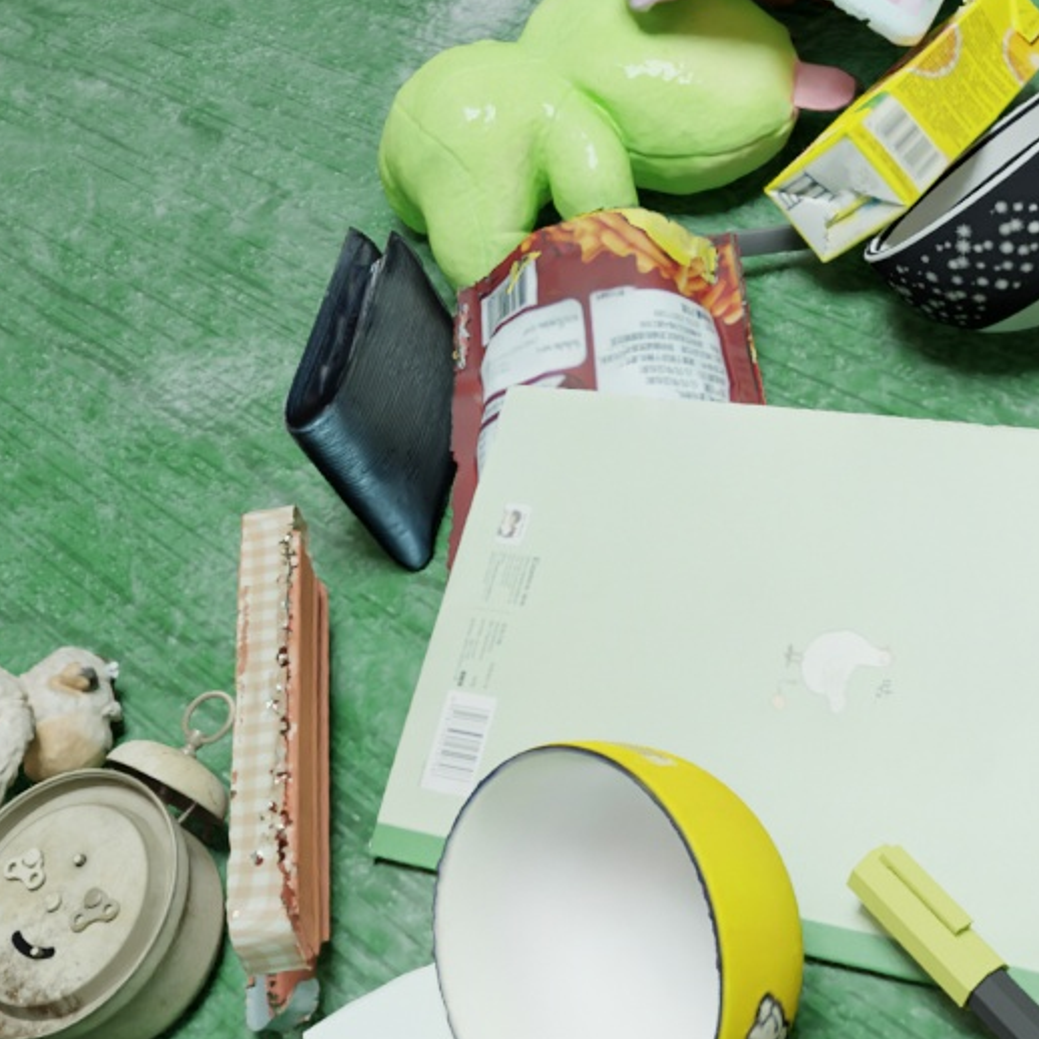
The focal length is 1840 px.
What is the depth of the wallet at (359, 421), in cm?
72.8
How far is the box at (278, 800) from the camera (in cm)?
63.6
